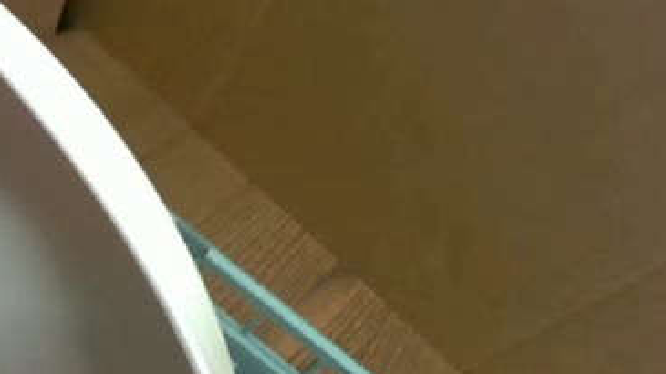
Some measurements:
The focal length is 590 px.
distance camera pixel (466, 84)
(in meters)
0.482 m
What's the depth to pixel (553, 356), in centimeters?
54.7 cm
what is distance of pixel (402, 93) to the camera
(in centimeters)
50.5 cm
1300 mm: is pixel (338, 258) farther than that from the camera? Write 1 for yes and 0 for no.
0
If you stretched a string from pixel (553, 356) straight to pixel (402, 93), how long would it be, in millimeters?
268 mm
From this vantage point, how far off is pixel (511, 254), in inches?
20.6 in
